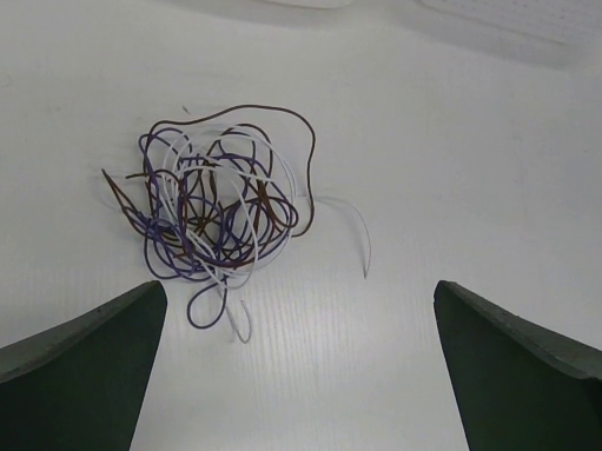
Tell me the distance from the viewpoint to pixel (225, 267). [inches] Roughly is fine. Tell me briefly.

About 12 inches from the camera.

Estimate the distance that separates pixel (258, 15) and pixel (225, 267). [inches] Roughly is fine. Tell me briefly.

Straight line: 8 inches.

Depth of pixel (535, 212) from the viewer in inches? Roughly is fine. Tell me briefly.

16 inches, roughly.

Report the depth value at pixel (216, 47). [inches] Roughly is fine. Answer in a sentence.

I'd say 14 inches.

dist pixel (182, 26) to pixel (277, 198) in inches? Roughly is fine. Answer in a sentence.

My estimate is 6 inches.

